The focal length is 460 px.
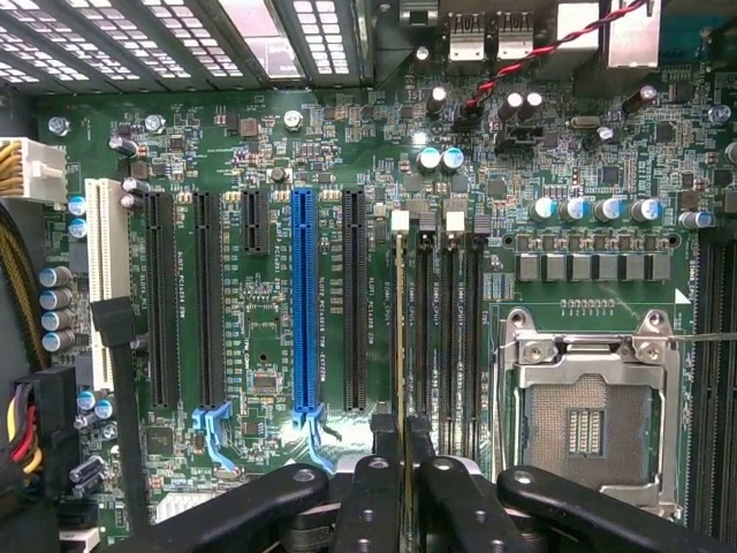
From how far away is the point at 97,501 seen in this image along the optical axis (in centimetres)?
20.2

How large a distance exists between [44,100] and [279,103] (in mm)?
101

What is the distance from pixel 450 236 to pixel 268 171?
0.08 metres

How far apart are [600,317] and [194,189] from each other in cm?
17.7

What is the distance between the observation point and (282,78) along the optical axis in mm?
179

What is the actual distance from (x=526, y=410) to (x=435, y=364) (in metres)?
0.04

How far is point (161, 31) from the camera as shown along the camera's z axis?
0.14 m

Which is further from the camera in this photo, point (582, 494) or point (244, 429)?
point (244, 429)

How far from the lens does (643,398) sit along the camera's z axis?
18.4 cm

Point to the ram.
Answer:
[402,334]

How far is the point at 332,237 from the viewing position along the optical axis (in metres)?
0.19

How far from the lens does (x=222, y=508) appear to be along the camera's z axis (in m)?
0.09

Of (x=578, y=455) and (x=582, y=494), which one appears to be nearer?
(x=582, y=494)

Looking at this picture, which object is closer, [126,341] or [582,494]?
[582,494]

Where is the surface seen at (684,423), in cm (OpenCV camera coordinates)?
(13.2, 5.9, 18.7)

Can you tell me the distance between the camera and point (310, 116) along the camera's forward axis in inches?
7.34

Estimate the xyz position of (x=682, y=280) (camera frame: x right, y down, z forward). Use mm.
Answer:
(129, -1, 183)

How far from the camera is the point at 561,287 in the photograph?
186 millimetres
